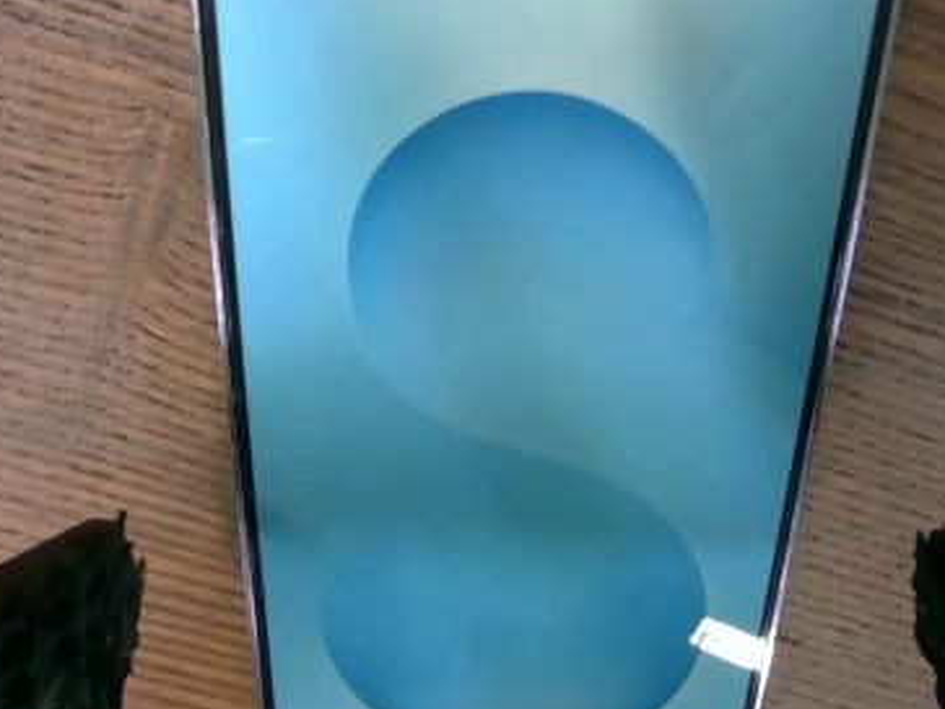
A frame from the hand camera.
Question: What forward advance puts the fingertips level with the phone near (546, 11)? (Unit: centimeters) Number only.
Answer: 1.9

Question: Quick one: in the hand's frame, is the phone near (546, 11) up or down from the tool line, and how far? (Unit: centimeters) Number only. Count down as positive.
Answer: -5.8

